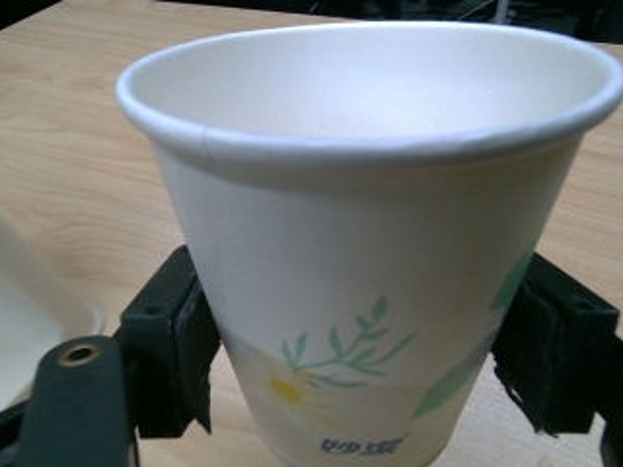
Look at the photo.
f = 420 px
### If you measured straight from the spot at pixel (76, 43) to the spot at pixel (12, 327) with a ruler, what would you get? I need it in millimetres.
Approx. 380 millimetres

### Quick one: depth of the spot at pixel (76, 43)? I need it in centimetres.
Approx. 45.5 centimetres

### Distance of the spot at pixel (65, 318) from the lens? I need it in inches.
Approx. 7.3 inches

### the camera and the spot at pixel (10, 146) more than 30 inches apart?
No

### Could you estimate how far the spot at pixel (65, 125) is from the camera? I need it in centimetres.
Approx. 34.3 centimetres

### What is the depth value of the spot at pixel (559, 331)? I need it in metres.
Approx. 0.070 metres

